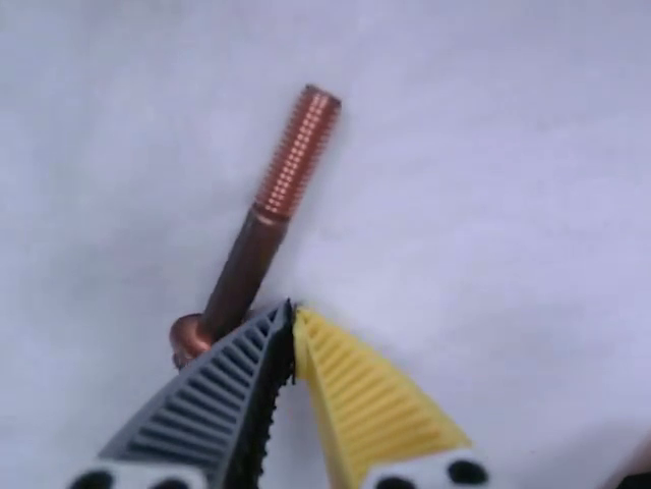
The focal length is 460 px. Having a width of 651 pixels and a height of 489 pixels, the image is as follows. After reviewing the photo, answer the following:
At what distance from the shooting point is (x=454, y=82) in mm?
100

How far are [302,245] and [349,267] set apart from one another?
0.045ft

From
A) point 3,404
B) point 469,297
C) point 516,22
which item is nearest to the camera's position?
point 516,22

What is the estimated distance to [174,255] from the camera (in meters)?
0.122

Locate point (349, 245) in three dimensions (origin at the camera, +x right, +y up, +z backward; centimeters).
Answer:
(0.6, 0.0, -11.7)

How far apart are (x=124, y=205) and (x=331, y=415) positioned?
0.073 m

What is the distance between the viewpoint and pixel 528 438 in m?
0.138

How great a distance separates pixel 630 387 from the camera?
0.420ft

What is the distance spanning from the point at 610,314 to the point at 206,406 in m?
0.103

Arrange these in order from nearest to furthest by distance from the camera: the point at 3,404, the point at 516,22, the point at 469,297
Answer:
the point at 516,22
the point at 469,297
the point at 3,404

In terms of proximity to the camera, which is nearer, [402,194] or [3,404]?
[402,194]

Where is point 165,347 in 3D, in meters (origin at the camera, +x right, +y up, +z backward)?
(-0.047, -0.030, -0.134)

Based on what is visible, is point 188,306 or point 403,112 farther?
point 188,306

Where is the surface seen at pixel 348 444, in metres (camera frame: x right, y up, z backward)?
(0.004, -0.037, -0.087)

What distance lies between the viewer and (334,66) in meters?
0.101

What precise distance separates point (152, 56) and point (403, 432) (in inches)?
3.75

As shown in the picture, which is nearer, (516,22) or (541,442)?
(516,22)

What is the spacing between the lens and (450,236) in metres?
0.115

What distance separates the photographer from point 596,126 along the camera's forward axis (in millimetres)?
102

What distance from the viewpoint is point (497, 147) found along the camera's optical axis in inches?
4.14

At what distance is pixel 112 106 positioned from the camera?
0.108 meters

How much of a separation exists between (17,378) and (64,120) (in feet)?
0.277

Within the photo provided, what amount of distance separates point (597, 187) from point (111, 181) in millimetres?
117
